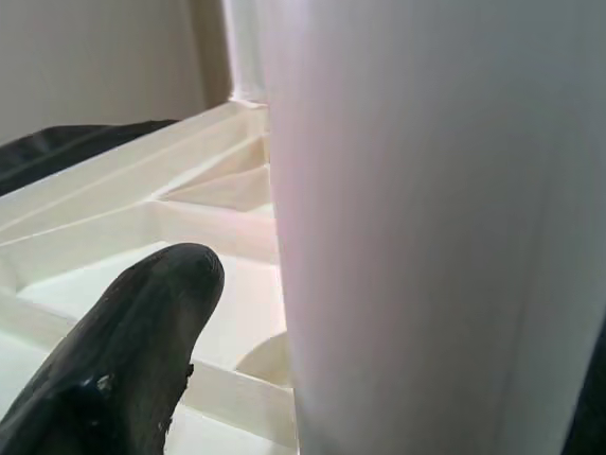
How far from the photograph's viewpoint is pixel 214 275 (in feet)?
0.301

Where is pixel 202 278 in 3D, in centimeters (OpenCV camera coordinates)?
(-2.0, 1.0, 8.7)

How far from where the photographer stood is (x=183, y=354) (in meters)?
0.078

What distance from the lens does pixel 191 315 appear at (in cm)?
8.1

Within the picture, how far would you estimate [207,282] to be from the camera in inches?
3.46

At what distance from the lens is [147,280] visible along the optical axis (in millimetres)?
73

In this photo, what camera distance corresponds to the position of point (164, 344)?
0.070m

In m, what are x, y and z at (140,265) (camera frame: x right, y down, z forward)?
(-0.030, 0.007, 0.079)

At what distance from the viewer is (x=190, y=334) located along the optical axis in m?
0.081

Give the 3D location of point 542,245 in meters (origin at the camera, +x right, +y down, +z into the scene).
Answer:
(0.027, 0.002, 0.047)

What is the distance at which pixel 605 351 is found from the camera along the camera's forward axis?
2.41 inches

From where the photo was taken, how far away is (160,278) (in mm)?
75
